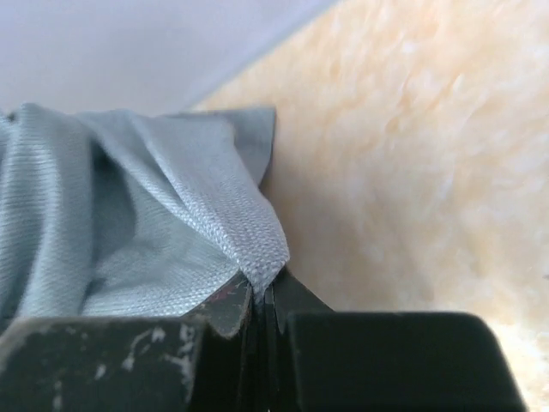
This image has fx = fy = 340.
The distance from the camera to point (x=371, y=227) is 324 millimeters.
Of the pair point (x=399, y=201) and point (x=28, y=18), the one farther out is point (x=28, y=18).
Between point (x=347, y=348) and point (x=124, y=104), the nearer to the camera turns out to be point (x=347, y=348).
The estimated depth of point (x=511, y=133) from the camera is 267 millimeters.
